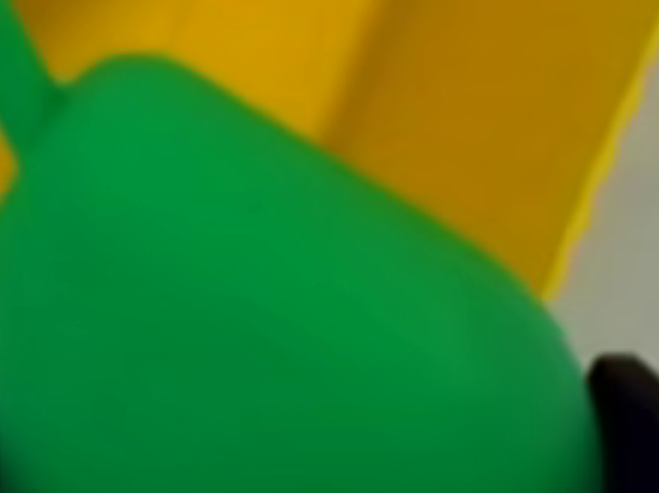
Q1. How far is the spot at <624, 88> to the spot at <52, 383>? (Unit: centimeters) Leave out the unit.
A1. 18.3

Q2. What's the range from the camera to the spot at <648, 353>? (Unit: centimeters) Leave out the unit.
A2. 39.1

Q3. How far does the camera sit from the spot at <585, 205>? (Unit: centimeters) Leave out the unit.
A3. 26.1

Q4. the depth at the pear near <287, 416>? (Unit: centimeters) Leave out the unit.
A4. 10.7

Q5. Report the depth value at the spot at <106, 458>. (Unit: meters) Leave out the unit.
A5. 0.109

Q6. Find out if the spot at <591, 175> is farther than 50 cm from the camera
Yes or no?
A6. no

